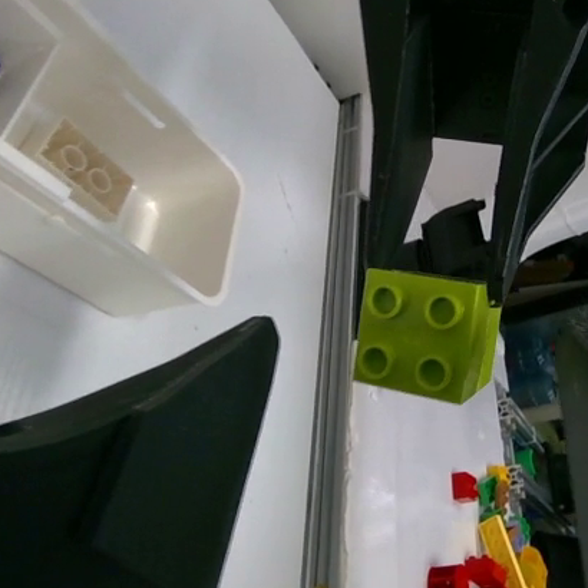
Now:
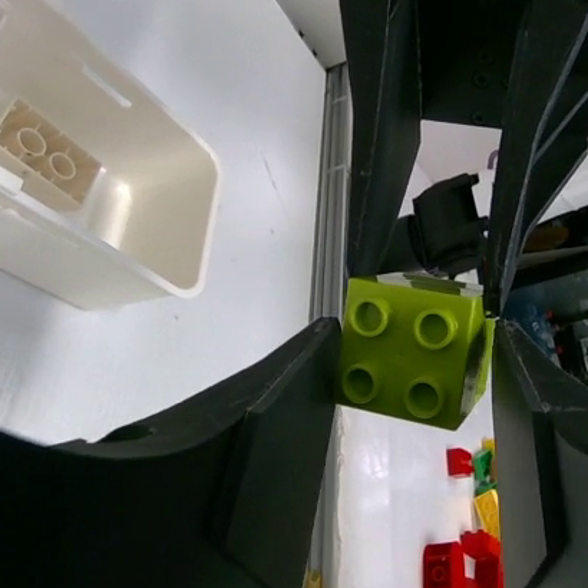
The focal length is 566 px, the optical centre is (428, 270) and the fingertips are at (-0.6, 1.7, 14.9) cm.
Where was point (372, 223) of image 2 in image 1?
[388, 222]
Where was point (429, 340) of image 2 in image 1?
[438, 321]
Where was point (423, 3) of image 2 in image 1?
[436, 33]
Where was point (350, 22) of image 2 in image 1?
[375, 47]
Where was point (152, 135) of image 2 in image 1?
[181, 154]
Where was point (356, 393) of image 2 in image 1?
[371, 370]
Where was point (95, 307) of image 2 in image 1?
[123, 314]
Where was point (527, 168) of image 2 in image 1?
[525, 171]
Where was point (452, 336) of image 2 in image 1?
[458, 318]
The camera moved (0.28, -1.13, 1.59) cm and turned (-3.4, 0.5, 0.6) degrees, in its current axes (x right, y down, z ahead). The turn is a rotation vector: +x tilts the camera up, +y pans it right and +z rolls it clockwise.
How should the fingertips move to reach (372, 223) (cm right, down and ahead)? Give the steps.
Match in image 1: (388, 222)
Lens distortion: small
Corrected for the turn = (388, 222) rotated by (3.4, -0.5, -0.6) degrees = (382, 188)
Parallax in y = 188 − 223 = -35 px
Pixels from centre = 188 − 270 = -82 px
Depth = (focal length × move down − pixels from centre × move ahead) / parallax = (566 × (-1.13) − (-82) × 1.59) / (-35) = (-639.58 − (-130.38)) / (-35) = -509.2 / (-35) = 14.5 cm
Right of the camera = (x − centre x) × depth / focal length = (372 − 428) × 14.5 / 566 = -1.4 cm
Down from the camera = (y − centre y) × depth / focal length = (223 − 270) × 14.5 / 566 = -1.2 cm
From the fingertips = (right, down, depth) − fingertips = (-1.4, -1.2, 14.5) − (-0.6, 1.7, 14.9) = (-0.8, -2.9, -0.4) cm
If I closed now, would that point be between the fingertips? no
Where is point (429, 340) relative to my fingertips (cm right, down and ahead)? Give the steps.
Match in image 1: (438, 321)
Lens distortion: small
Corrected for the turn = (438, 321) rotated by (3.4, -0.5, -0.6) degrees = (433, 287)
Parallax in y = 287 − 340 = -53 px
Pixels from centre = 287 − 270 = 17 px
Depth = (focal length × move down − pixels from centre × move ahead) / parallax = (566 × (-1.13) − 17 × 1.59) / (-53) = (-639.58 − 27.03) / (-53) = -666.61 / (-53) = 12.6 cm
Right of the camera = (x − centre x) × depth / focal length = (429 − 428) × 12.6 / 566 = 0.0 cm
Down from the camera = (y − centre y) × depth / focal length = (340 − 270) × 12.6 / 566 = 1.6 cm
From the fingertips = (right, down, depth) − fingertips = (0.0, 1.6, 12.6) − (-0.6, 1.7, 14.9) = (0.6, -0.1, -2.3) cm
If I closed now, would that point be between the fingertips? no
